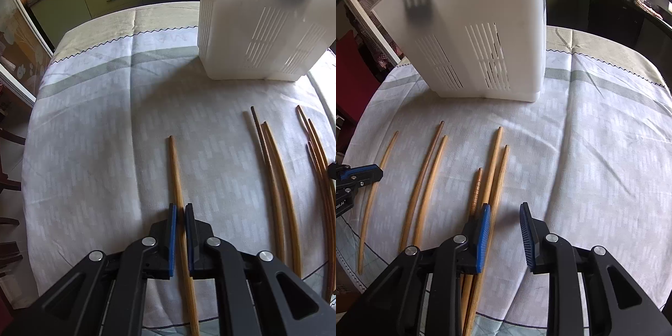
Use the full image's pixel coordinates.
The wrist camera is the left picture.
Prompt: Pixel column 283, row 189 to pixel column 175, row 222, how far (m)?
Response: 0.102 m

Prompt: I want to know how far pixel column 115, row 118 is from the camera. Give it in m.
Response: 0.148 m

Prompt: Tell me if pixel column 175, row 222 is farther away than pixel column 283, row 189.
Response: No

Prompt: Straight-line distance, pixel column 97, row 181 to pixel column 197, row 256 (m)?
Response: 0.103 m

